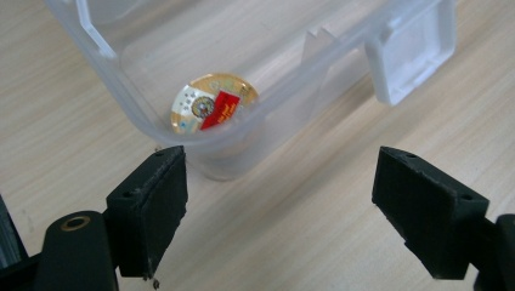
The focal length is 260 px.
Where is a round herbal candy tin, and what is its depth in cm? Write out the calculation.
Pixel: (216, 95)
Edge pixels: (170, 117), (249, 83)
Apparent span = sqrt((249 - 170)**2 + (117 - 83)**2) = 86 px
True span ~ 6.7 cm
Distance from the camera = focal length * true span / apparent span = 260 * 6.7 / 86 = 20.3 cm
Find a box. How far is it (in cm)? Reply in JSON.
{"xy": [301, 45], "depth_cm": 25.1}
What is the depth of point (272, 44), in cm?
25.2
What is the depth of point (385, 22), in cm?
13.7
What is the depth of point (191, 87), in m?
0.207
